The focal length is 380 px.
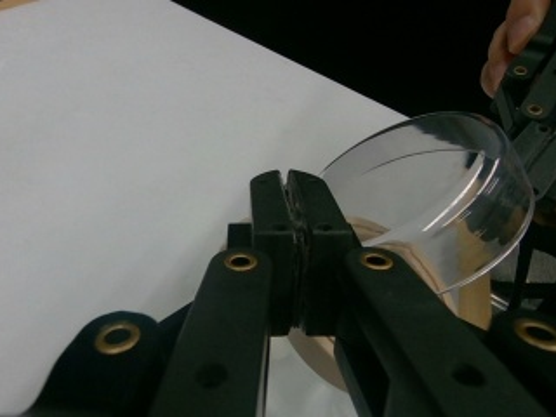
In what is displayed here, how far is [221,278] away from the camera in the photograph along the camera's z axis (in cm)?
7.2

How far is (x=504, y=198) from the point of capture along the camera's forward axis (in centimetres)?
10.6

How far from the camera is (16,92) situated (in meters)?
0.297

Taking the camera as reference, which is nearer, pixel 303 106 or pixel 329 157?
pixel 329 157

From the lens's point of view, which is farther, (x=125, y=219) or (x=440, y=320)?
(x=125, y=219)

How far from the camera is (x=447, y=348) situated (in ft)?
0.180

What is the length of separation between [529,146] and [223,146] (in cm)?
24.7

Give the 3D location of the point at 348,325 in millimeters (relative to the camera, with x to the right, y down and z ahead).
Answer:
(15, 25, 80)

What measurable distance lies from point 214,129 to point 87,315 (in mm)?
207

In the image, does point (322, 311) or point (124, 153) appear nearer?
point (322, 311)

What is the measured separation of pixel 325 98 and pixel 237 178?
0.206m

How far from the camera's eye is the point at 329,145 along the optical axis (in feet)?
1.312

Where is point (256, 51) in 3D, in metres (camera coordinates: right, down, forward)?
(-0.029, -0.207, 0.496)

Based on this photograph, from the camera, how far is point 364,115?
46.9 cm

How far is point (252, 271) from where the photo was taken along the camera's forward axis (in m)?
0.074

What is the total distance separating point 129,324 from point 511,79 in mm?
172

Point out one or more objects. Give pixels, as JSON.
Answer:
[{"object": "lid", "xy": [445, 190]}]

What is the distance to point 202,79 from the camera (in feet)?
1.333
